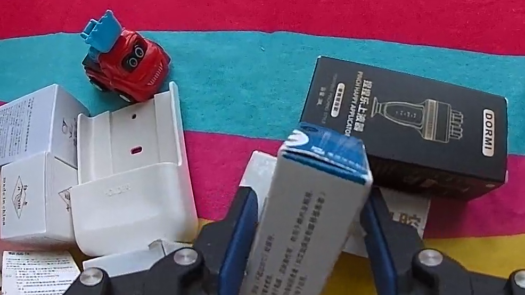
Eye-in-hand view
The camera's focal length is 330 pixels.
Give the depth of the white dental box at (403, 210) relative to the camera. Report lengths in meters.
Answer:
Along the camera's viewing axis, the white dental box at (403, 210) is 0.13 meters out.
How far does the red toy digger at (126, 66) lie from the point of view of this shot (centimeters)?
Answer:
The camera is separated from the red toy digger at (126, 66) by 15 centimeters.
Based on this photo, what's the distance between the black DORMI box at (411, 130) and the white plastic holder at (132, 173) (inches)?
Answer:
In the real scene, the black DORMI box at (411, 130) and the white plastic holder at (132, 173) are separated by 5 inches, point to point.
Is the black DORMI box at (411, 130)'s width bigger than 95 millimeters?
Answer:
no
